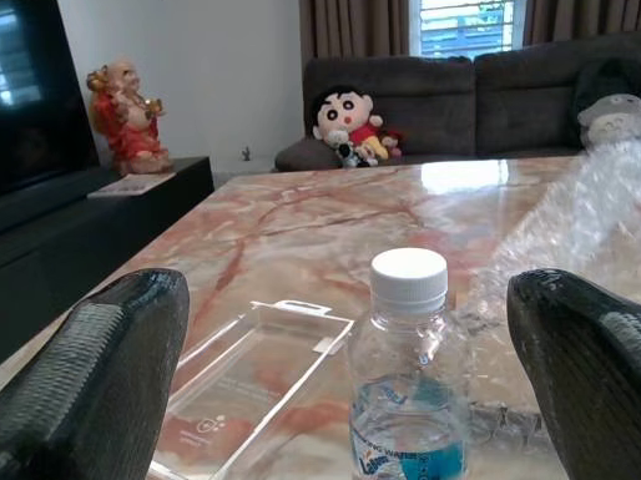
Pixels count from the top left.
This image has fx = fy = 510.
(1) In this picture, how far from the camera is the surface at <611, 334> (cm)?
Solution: 7
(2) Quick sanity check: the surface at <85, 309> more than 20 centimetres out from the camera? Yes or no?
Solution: no
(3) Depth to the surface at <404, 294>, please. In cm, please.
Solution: 19
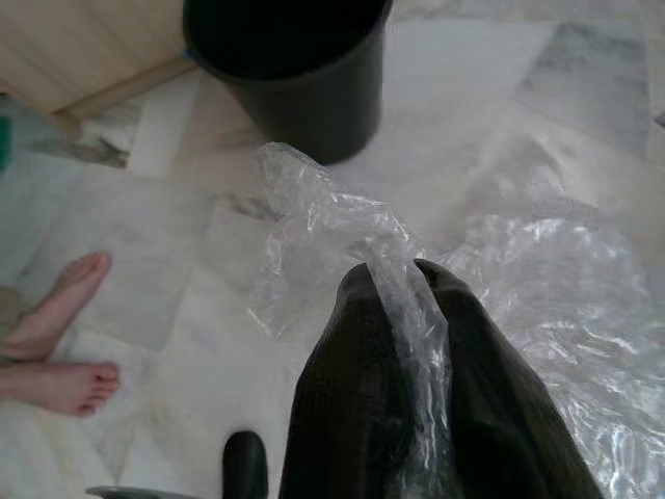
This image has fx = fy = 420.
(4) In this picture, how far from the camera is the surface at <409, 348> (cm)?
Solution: 6
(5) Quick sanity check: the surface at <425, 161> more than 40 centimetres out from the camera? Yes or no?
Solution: yes
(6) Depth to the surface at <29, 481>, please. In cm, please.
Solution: 71
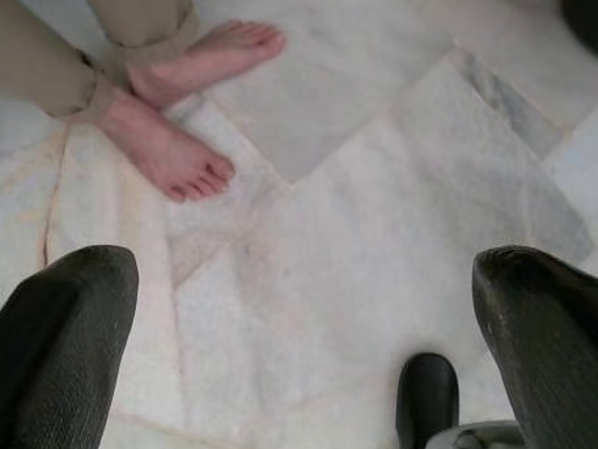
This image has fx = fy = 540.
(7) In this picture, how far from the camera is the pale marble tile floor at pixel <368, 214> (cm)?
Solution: 72
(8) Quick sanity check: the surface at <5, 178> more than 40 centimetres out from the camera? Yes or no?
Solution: yes
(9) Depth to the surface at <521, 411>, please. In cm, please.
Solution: 9
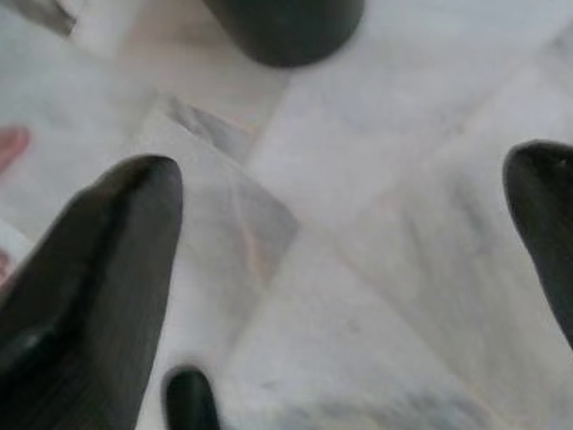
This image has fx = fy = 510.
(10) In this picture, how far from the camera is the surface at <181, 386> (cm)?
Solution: 69
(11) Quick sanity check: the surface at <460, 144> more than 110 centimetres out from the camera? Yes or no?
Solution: no
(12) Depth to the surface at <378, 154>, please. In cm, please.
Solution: 72
